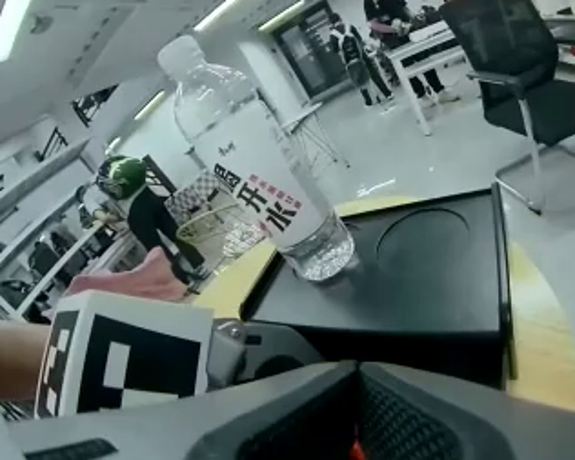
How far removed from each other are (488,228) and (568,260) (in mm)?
1052

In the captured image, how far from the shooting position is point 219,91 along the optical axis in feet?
0.588

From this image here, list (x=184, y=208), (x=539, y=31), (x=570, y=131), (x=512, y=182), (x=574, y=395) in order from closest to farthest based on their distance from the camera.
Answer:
(x=574, y=395) → (x=570, y=131) → (x=539, y=31) → (x=512, y=182) → (x=184, y=208)

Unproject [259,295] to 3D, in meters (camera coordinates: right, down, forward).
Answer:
(-0.031, 0.068, 0.288)

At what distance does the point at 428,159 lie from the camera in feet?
6.209

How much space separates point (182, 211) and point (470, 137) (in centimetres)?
342.9

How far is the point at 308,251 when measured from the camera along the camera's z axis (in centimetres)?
23.5

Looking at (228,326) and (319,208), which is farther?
(319,208)

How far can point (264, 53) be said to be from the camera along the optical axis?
184.97 inches

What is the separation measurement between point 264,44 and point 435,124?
392.6 centimetres

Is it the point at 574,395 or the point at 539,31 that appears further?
the point at 539,31

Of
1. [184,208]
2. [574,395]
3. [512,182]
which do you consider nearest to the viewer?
[574,395]

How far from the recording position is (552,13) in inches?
51.25

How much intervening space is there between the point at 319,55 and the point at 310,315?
18.266 feet

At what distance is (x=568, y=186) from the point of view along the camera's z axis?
88.2 centimetres

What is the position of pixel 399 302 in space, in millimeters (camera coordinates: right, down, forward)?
(76, 52, 176)

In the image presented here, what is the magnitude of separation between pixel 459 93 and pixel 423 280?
3.407 m

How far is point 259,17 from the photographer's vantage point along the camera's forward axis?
4.492m

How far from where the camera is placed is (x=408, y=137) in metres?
2.415

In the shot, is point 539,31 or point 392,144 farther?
point 392,144

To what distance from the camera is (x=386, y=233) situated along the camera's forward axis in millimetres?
241

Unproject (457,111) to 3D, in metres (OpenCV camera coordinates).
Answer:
(1.626, -1.199, 2.227)

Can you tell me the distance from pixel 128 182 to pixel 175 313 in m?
2.377
